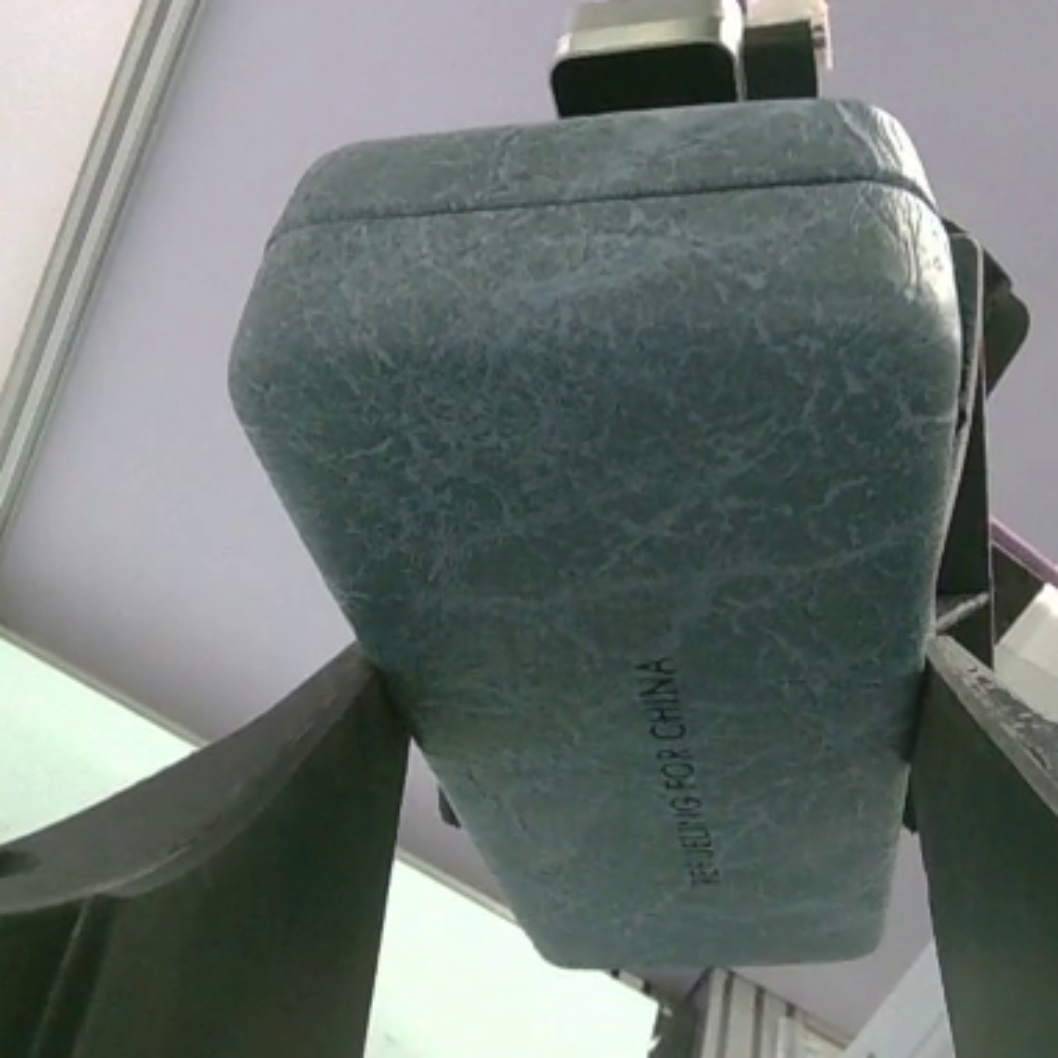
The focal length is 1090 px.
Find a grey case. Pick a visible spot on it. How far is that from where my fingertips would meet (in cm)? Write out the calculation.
Where the fingertips would meet: at (662, 629), depth ≈ 14.9 cm
Grey case: at (595, 392), depth ≈ 9.5 cm
Ahead = object depth - fingertip depth = 9.5 - 14.9 = -5.4 cm
Right of the fingertips ≈ -0.5 cm
Down from the fingertips ≈ -2.7 cm
Total distance = √(ahead² + right² + down²) = √((-5.4)² + (-0.5)² + (-2.7)²) = 6.1 cm
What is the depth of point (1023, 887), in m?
0.09
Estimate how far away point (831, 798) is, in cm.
14.3
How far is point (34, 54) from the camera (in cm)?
73.5
